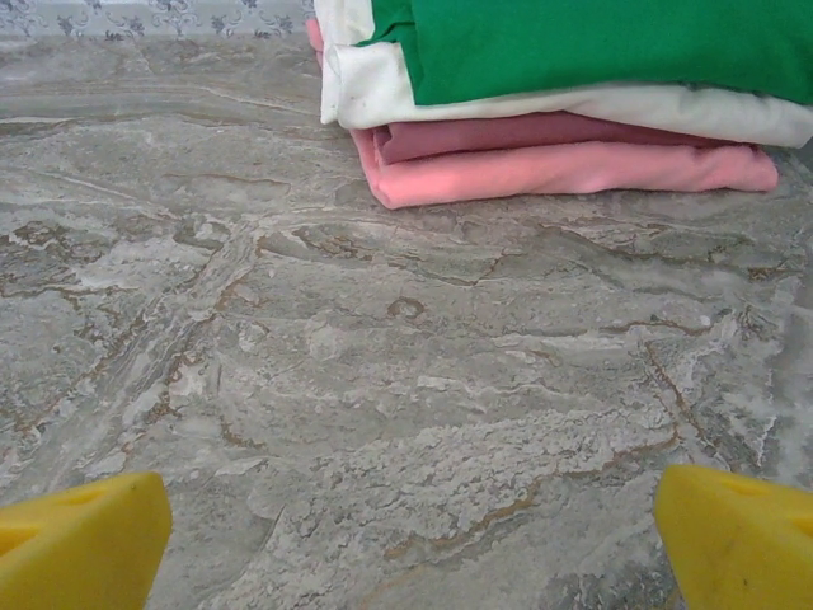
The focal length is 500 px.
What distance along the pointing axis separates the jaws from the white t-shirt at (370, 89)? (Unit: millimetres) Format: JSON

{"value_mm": 175}

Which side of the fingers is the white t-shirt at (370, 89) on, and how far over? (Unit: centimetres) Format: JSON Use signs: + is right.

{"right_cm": -1.8}

